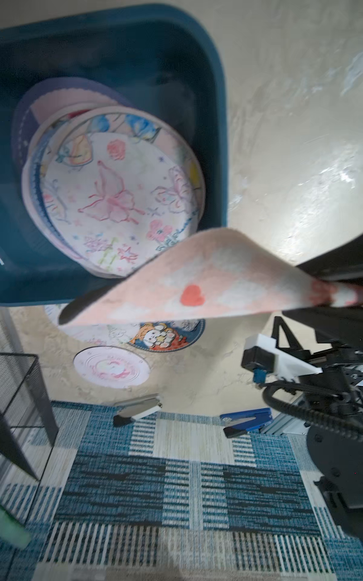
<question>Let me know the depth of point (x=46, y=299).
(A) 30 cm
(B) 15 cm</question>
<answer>A</answer>
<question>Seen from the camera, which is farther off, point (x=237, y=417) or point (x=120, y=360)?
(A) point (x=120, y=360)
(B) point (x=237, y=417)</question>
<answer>B</answer>
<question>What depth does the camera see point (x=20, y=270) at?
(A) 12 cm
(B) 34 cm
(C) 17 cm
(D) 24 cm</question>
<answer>B</answer>
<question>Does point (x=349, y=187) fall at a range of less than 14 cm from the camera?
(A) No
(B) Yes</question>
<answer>A</answer>
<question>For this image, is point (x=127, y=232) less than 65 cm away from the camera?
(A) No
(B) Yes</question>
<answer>B</answer>
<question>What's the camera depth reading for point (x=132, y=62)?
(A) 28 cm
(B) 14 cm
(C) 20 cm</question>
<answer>C</answer>
